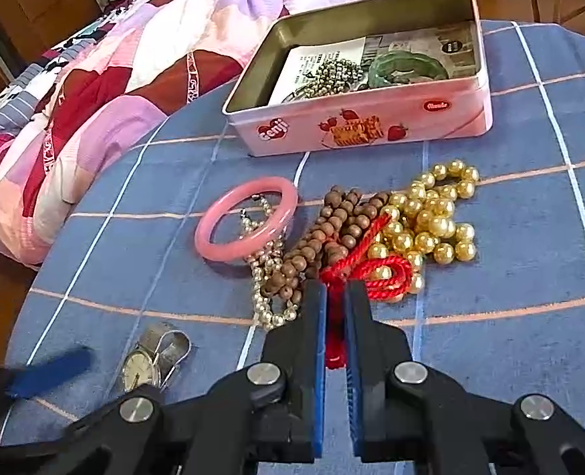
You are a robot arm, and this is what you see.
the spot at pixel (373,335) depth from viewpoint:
0.096 meters
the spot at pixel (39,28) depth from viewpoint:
2.488 meters
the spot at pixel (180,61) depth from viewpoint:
0.724 meters
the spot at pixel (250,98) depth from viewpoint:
0.341 meters
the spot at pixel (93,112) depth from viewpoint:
0.845 meters
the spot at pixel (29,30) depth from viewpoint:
2.403 meters
